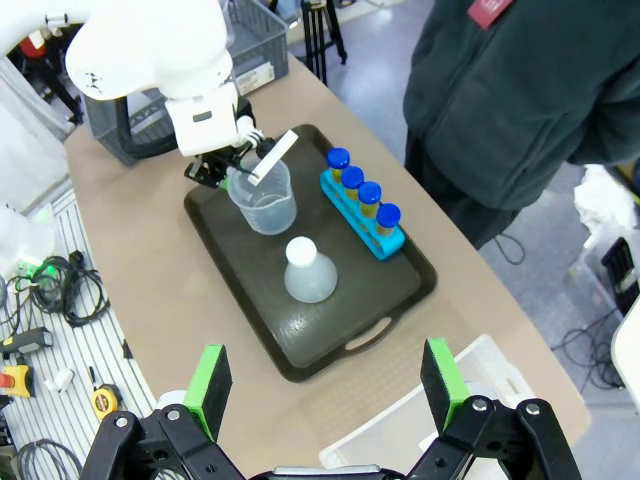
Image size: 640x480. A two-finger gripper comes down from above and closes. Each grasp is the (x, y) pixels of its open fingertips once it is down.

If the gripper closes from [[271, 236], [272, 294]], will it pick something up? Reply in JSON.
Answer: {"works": false, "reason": "misses"}

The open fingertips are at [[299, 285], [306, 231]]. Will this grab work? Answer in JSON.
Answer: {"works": true}

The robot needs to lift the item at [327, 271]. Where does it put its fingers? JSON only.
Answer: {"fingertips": [[274, 254], [334, 256]]}

